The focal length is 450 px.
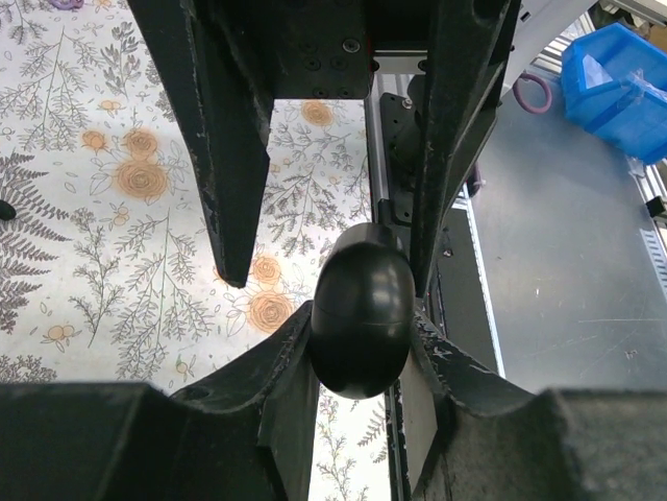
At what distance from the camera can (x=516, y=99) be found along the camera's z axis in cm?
71.5

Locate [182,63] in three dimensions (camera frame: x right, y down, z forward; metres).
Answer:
(-0.040, -0.050, 0.122)

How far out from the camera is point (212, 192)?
5.25 inches

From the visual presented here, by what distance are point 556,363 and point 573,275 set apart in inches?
5.54

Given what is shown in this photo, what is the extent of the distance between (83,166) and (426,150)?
388mm

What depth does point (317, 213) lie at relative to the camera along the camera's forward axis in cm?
47.8

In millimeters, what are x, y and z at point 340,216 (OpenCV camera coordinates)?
(8, -37, 488)

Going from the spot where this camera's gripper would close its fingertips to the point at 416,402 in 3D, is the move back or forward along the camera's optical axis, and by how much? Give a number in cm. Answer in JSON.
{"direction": "back", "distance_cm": 6.5}

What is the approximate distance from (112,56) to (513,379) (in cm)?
53.9

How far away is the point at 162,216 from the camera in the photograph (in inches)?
16.44

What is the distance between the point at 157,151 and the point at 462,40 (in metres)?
0.398

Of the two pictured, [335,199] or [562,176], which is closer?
[335,199]

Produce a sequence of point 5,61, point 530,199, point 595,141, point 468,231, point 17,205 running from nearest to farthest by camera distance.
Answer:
point 17,205, point 5,61, point 468,231, point 530,199, point 595,141

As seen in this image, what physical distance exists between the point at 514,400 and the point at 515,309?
1.582 feet

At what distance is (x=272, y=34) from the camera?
0.152m

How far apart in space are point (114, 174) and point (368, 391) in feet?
1.283

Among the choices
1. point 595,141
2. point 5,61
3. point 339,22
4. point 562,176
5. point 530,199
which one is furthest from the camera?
point 595,141

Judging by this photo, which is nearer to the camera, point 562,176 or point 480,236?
point 480,236

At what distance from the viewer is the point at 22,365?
0.330 metres

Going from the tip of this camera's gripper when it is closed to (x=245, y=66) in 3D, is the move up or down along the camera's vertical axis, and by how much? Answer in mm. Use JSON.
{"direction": "up", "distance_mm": 79}

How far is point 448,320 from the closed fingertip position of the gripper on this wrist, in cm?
34.5

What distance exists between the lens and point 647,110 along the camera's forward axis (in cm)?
68.2

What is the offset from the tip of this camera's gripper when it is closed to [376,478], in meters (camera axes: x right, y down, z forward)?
(0.028, 0.173, 0.227)

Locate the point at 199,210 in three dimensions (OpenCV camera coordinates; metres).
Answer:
(-0.125, -0.038, 0.433)

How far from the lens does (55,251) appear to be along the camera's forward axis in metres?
0.373

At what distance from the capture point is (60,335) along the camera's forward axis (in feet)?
1.138
